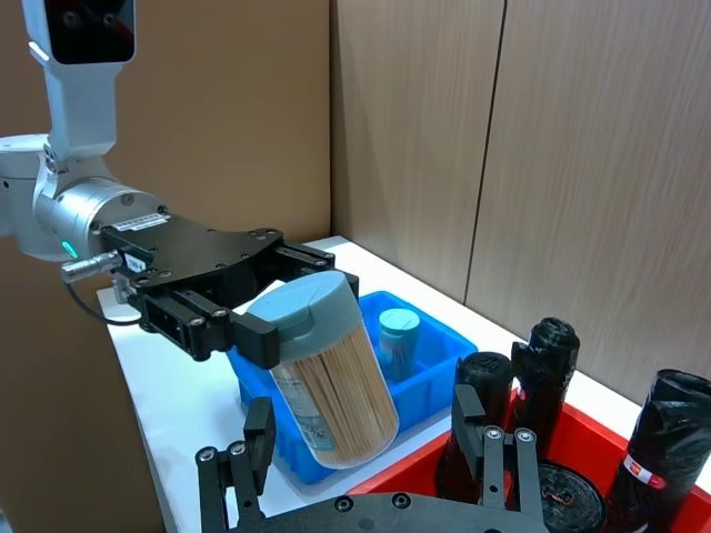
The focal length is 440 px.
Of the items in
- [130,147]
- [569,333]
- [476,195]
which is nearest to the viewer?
[569,333]

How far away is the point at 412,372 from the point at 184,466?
10.83 inches

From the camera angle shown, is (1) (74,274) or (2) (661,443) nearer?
(1) (74,274)

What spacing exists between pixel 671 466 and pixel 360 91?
71.0cm

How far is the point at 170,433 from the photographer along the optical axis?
46.3 centimetres

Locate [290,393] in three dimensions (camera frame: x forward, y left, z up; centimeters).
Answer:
(19.1, 2.7, -5.5)

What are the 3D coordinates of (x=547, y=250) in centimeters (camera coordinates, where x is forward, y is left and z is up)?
(57.3, -25.5, 2.2)

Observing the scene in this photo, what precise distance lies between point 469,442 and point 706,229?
1.404 ft

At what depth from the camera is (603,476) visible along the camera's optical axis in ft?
1.274

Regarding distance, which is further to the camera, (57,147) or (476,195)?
(476,195)

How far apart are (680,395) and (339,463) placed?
25.1cm

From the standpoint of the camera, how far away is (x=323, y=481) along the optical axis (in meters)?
0.415

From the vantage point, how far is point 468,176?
2.132ft

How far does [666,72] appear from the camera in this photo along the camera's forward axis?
1.381 ft

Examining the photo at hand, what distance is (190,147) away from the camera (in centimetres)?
75.5

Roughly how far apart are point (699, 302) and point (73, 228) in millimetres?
555

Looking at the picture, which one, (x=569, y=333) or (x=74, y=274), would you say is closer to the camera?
(x=74, y=274)

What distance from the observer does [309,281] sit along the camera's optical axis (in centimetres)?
20.6

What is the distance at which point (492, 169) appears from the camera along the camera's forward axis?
0.612 metres

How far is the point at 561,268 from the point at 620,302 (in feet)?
0.261

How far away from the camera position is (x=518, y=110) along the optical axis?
559mm

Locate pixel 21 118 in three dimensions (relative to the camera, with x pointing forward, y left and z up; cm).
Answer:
(60.3, 46.2, 20.7)

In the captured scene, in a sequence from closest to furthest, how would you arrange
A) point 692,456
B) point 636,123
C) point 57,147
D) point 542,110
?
point 57,147 < point 692,456 < point 636,123 < point 542,110
